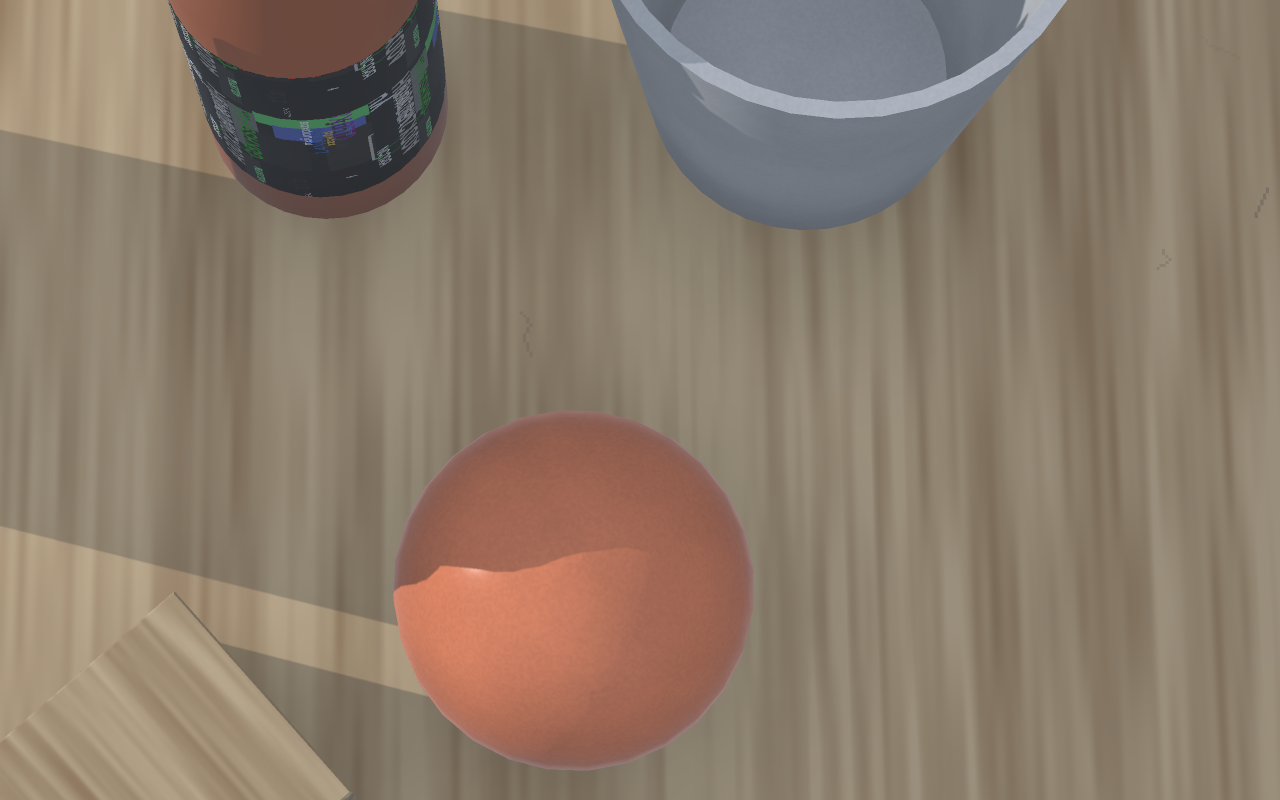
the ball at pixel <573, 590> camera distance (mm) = 640
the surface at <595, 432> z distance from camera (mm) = 657
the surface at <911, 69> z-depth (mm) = 729
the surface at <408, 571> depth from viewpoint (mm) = 659
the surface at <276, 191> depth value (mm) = 712
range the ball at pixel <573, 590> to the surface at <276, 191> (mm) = 120
